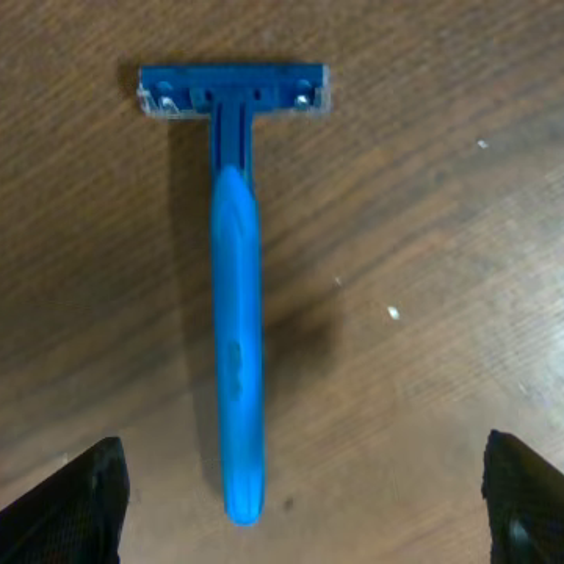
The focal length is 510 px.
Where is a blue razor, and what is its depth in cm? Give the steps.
Pixel: (224, 93)
Edges: (233, 65), (233, 522)
Size in pixels = 522 - 65 = 457 px
Real size: about 11.4 cm
Depth = focal length * real size / size in pixels = 510 * 11.4 / 457 = 12.7 cm
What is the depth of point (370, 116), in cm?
12.4
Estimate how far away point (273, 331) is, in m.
0.13
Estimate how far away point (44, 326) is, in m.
0.14
